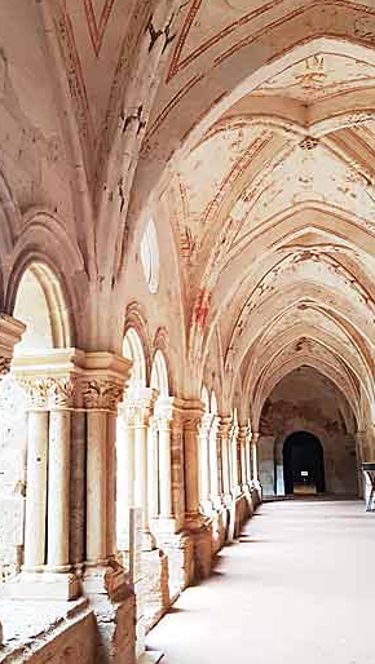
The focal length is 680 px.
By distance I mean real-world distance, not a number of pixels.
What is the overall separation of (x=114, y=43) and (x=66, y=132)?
0.83 m

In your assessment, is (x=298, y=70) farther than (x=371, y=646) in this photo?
Yes

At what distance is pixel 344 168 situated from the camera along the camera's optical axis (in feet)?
29.5

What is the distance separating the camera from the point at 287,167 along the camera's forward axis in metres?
9.11

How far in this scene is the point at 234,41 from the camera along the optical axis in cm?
588

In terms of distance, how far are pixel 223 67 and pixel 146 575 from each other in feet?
16.5

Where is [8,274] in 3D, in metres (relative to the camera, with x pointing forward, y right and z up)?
(3.92, -1.03, 0.33)

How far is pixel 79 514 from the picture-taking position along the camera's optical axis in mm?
5027

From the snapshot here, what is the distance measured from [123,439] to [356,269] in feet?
23.1

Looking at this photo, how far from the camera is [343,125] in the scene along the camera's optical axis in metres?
7.57

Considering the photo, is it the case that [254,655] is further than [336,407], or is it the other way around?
[336,407]

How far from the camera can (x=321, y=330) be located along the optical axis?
20.5 metres

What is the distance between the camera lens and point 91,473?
510 cm

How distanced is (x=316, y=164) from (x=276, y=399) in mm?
22292

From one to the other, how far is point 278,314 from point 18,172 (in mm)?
13678

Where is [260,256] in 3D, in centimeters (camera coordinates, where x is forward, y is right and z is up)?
(1061, 114, 118)

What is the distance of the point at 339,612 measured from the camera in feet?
22.5

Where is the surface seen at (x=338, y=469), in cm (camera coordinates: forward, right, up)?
(2999, 666, -609)

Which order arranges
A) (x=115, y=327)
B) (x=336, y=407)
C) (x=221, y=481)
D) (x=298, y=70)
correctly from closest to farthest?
1. (x=115, y=327)
2. (x=298, y=70)
3. (x=221, y=481)
4. (x=336, y=407)

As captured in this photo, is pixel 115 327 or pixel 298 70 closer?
pixel 115 327

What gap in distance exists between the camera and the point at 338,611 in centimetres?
691

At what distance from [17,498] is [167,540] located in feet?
11.1

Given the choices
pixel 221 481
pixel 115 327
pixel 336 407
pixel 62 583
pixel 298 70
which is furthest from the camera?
pixel 336 407
